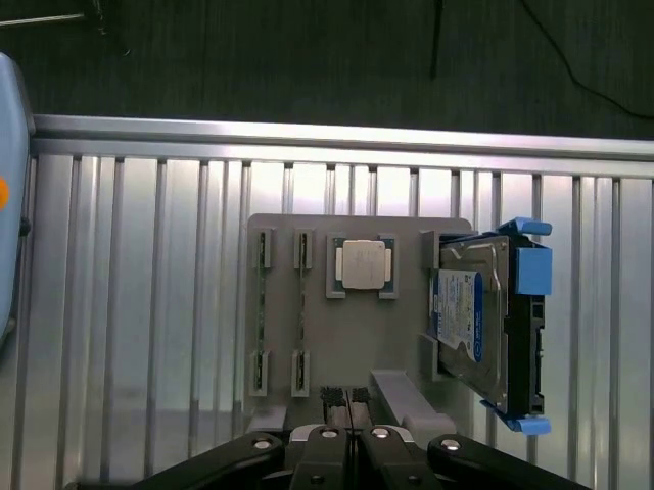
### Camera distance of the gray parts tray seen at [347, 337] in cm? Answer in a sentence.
In this image, the depth of the gray parts tray seen at [347, 337] is roughly 36.8 cm.

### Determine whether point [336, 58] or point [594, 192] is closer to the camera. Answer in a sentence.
Of point [336, 58] and point [594, 192], nearest the camera position is point [594, 192].

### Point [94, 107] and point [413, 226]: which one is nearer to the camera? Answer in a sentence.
The nearer to the camera, of point [94, 107] and point [413, 226], is point [413, 226].

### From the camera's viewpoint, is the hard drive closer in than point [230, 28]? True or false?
true

